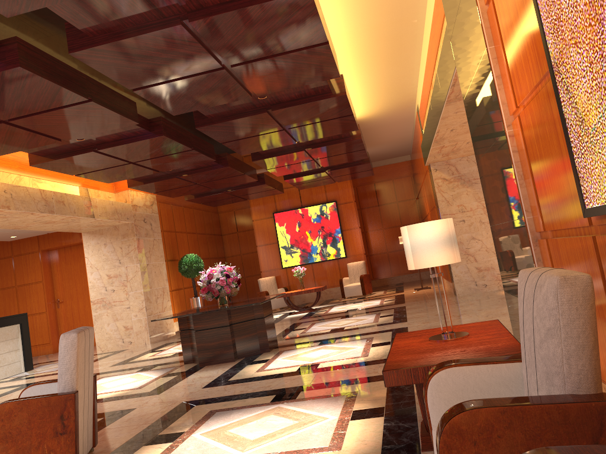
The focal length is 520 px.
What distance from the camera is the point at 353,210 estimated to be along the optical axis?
15.7 m

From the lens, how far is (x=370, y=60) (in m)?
8.41

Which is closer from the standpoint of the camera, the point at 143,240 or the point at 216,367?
the point at 216,367

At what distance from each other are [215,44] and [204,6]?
526mm

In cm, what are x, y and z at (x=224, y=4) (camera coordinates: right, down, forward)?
(-65, -166, 432)

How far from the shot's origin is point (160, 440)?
404 cm

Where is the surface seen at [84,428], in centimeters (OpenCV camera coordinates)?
(-156, 159, 374)

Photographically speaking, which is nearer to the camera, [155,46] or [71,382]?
[71,382]

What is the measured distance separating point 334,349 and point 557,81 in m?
5.07

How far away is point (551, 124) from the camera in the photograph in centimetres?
275

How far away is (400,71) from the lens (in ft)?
30.3

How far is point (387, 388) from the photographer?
174 inches

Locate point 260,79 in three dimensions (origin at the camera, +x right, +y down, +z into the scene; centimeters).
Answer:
(-48, -143, 594)

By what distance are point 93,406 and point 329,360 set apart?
9.19 feet

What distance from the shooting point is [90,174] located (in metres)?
8.95

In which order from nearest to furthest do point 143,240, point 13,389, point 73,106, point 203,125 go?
point 73,106 < point 203,125 < point 13,389 < point 143,240

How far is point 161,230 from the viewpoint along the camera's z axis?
1396cm

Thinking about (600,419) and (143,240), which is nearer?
(600,419)

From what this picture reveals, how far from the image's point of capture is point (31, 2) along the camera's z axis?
12.1 ft

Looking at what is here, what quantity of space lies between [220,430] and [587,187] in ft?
10.3

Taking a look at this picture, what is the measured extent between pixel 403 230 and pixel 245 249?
1540 centimetres

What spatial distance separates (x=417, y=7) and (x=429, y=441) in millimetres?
5554

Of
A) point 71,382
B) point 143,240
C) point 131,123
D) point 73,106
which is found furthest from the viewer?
point 143,240
